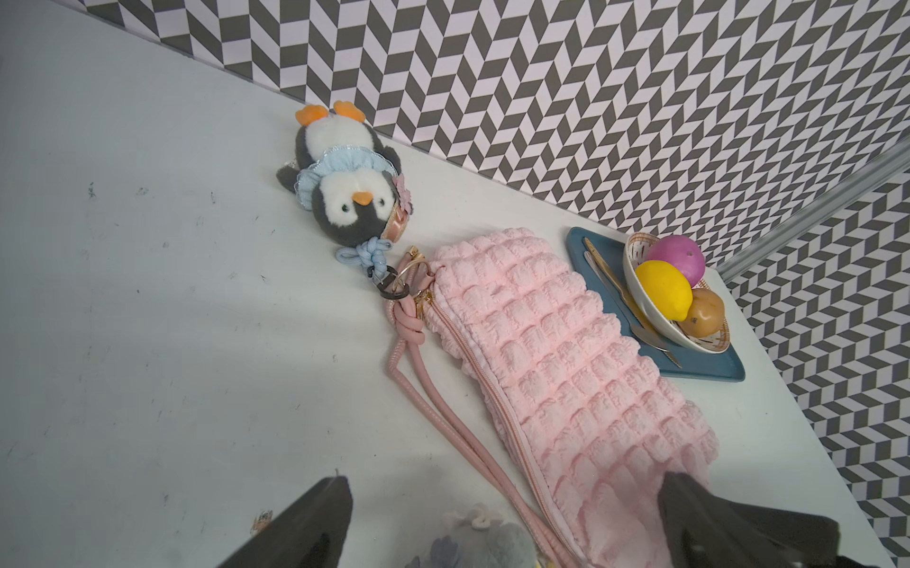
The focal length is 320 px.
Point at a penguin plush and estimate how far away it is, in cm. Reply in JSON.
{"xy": [342, 176], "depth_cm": 24.0}
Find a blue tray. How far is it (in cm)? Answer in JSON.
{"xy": [715, 368], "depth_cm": 49.7}
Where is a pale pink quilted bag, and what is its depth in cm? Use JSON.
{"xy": [598, 424], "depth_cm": 26.4}
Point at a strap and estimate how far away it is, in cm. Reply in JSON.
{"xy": [399, 310], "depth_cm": 25.8}
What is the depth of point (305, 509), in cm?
7.6
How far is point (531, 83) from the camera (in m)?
0.386
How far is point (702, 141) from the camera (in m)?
0.474
